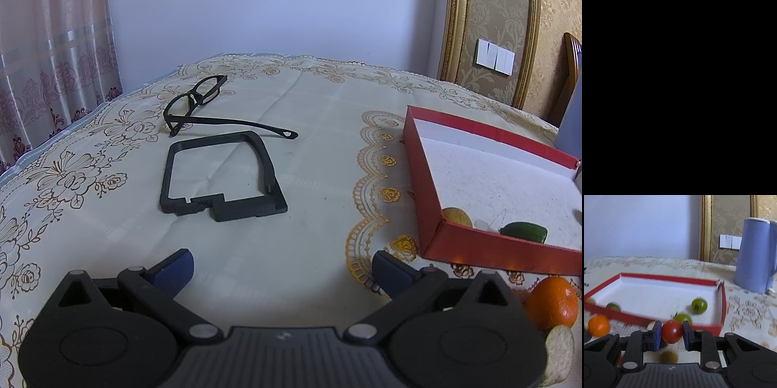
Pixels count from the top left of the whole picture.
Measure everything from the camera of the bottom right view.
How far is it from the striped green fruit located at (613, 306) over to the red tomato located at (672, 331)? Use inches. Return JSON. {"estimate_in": 7.6}
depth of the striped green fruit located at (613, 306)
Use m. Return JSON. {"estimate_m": 0.265}
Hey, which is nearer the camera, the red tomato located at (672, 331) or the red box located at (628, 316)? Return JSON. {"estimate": "red tomato"}
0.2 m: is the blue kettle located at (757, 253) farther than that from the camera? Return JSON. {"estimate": true}
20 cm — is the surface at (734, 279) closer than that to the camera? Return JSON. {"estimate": false}
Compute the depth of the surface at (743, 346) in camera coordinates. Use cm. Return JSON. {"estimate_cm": 7.8}
